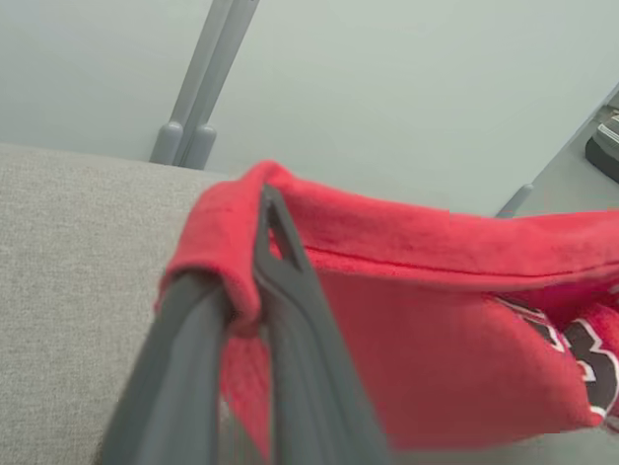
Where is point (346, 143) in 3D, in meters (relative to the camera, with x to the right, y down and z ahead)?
(0.067, -0.159, 0.874)

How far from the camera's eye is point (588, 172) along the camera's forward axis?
103.14 inches

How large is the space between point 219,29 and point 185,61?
64 millimetres

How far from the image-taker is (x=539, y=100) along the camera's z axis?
956 mm

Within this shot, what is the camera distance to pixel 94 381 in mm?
249

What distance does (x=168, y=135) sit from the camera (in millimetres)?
697

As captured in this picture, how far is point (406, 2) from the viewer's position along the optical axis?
71.2cm

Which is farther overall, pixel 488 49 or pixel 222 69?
pixel 488 49

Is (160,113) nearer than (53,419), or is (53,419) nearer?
(53,419)

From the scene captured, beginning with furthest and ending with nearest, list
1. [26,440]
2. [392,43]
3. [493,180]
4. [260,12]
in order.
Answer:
[493,180] > [392,43] > [260,12] > [26,440]

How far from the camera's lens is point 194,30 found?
607mm

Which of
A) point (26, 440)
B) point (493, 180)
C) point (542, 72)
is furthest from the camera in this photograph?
point (493, 180)

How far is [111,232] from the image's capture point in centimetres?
32.8

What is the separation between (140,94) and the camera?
639mm

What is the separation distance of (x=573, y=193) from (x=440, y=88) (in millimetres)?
1638

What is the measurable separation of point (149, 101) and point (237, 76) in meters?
0.135

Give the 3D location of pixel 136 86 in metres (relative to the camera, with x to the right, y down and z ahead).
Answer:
(-0.238, -0.202, 0.629)

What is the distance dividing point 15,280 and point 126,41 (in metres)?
0.428

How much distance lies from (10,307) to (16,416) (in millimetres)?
62

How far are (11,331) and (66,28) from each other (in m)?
0.448

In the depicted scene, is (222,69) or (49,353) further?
(222,69)

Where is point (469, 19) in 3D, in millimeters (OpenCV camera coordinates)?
(253, -336, 772)

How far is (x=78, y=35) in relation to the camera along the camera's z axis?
55.0 cm
